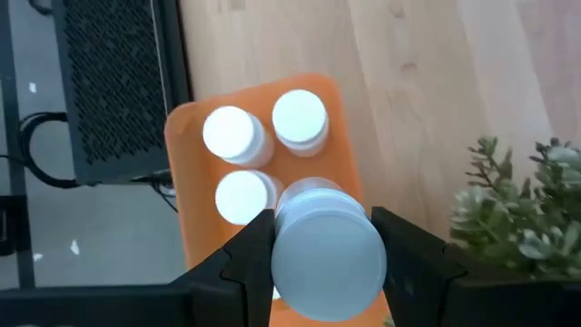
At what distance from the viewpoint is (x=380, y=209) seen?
0.10m

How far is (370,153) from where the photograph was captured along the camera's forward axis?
25.6cm

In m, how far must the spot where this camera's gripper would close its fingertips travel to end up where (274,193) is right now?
0.10

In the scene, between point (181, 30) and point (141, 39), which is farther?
point (141, 39)

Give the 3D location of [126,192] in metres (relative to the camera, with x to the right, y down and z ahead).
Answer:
(-0.651, 0.098, 1.144)

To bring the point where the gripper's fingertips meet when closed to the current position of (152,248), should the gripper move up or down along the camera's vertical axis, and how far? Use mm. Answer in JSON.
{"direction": "down", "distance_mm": 291}

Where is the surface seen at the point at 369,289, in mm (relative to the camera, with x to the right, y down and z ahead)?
(22, 35, 85)

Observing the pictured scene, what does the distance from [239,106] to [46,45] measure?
1.50 m

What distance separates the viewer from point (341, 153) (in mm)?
258

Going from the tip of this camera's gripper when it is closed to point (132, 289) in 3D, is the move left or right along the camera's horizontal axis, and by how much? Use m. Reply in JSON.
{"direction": "left", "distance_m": 0.029}

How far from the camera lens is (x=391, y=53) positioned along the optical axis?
0.26 metres

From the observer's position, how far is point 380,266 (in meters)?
0.09

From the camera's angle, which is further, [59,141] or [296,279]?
[59,141]

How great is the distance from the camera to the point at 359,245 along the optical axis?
8.4 cm

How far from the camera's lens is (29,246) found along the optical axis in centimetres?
117.7

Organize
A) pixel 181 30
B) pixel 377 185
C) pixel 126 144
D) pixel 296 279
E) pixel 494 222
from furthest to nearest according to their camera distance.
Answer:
pixel 126 144 → pixel 181 30 → pixel 377 185 → pixel 494 222 → pixel 296 279

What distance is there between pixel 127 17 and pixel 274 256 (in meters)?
0.70

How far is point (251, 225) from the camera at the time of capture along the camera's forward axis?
0.09m

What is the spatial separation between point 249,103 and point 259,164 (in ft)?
0.17

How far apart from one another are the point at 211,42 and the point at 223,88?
0.05m

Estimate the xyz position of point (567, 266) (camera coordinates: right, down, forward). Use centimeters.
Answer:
(9.1, 3.3, 9.7)

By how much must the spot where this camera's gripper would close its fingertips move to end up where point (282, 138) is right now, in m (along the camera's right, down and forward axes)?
(-0.017, -0.038, 0.089)

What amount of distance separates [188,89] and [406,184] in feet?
0.70

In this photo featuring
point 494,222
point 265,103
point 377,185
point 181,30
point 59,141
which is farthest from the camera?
point 59,141

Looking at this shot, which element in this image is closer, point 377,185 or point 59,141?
point 377,185

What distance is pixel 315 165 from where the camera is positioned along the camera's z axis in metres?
0.26

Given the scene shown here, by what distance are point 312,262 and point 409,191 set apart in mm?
190
